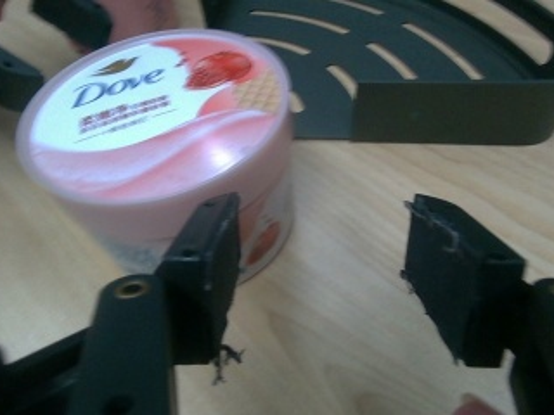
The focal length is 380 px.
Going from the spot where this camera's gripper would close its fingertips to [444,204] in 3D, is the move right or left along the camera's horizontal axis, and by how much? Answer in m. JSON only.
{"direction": "right", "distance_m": 0.030}

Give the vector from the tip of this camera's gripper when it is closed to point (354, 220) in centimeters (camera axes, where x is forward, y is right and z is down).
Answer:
(7.0, 2.6, 0.0)

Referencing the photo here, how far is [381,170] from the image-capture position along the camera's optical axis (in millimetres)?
200

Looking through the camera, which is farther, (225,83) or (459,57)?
(459,57)

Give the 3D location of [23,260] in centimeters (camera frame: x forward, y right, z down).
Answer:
(18.4, -12.3, 2.6)

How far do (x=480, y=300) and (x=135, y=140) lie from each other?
4.24 inches

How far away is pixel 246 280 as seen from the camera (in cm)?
16.8

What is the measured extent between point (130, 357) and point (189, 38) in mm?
143

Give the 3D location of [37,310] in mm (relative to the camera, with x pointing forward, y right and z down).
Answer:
(167, -105, 45)

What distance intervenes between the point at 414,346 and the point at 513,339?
79mm

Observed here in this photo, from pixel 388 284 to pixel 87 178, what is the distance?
0.12 meters

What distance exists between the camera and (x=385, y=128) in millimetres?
204

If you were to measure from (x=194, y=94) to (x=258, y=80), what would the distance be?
0.078 feet

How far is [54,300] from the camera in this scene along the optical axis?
170 millimetres

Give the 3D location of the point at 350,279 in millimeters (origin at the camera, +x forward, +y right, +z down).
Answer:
(165, 32, 32)

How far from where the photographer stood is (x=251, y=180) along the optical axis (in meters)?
0.12

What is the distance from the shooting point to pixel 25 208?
20.4 cm

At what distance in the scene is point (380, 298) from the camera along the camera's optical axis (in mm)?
158

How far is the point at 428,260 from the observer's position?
90 mm

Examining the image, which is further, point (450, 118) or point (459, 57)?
point (459, 57)

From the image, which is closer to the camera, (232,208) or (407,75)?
(232,208)

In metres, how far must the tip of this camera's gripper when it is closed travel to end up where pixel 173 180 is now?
0.04

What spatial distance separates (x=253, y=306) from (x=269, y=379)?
1.18 inches

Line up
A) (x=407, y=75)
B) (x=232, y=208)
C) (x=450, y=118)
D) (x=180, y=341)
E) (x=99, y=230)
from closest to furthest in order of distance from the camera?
1. (x=180, y=341)
2. (x=232, y=208)
3. (x=99, y=230)
4. (x=450, y=118)
5. (x=407, y=75)

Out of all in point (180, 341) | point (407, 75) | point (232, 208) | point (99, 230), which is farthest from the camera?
point (407, 75)

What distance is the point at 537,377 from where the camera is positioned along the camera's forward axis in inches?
2.53

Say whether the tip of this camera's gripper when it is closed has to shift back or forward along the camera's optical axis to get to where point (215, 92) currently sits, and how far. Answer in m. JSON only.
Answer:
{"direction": "forward", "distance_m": 0.024}
